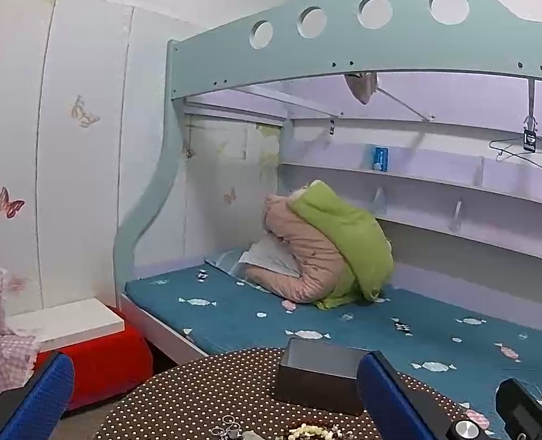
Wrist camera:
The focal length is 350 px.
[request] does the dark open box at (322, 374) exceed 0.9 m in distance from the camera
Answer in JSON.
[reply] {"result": false}
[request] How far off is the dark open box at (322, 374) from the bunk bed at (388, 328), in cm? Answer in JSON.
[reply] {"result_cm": 103.7}
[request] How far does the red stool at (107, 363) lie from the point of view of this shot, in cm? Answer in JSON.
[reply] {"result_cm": 121.9}
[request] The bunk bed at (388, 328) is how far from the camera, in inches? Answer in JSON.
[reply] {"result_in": 54.6}
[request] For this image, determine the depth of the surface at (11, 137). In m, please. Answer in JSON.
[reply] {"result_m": 1.117}
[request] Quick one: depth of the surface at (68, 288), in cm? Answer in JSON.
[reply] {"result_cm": 139.7}
